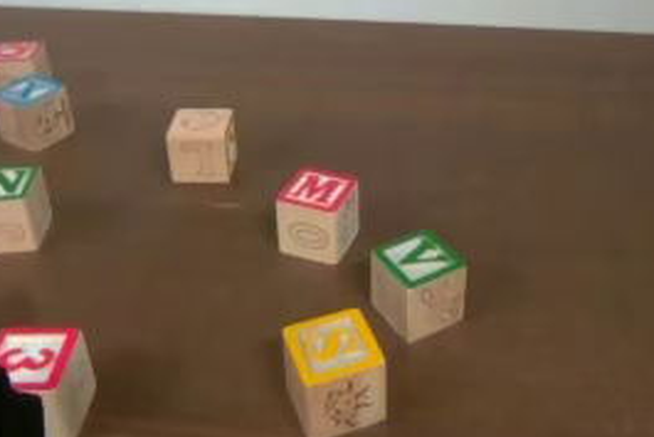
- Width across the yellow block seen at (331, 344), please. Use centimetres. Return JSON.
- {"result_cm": 2.9}
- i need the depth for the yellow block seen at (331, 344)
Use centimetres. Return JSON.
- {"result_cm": 29.0}
